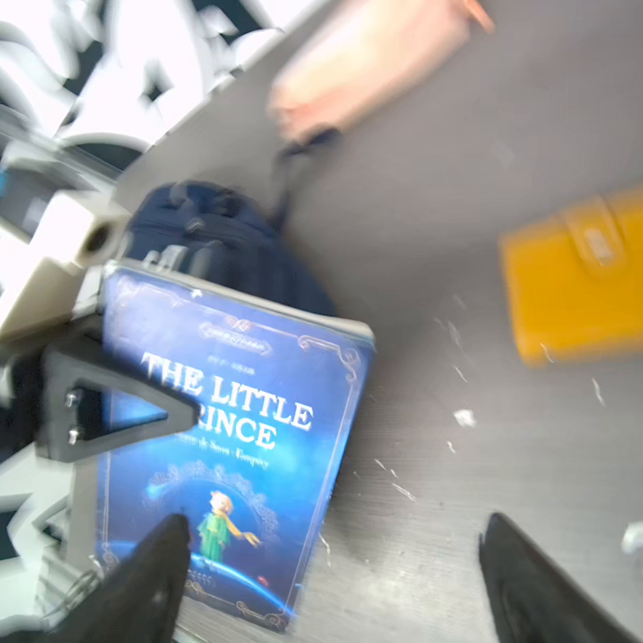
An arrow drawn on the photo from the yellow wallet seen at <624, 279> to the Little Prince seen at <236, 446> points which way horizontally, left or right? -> left
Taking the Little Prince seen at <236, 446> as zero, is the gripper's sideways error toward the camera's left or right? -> right
